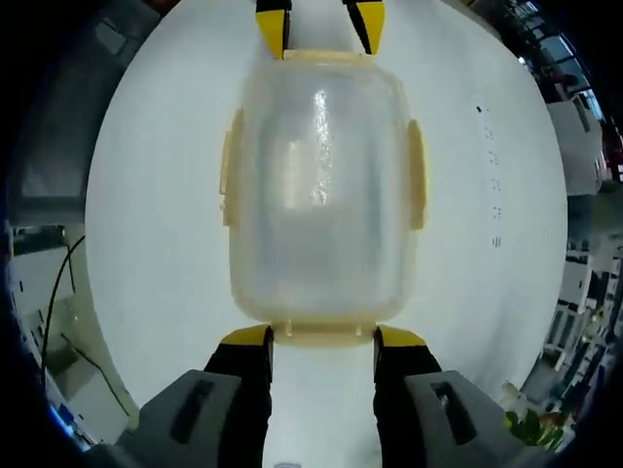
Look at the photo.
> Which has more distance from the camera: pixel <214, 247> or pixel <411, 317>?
pixel <411, 317>
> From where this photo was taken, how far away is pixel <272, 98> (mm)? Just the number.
161
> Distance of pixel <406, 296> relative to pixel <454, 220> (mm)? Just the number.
105
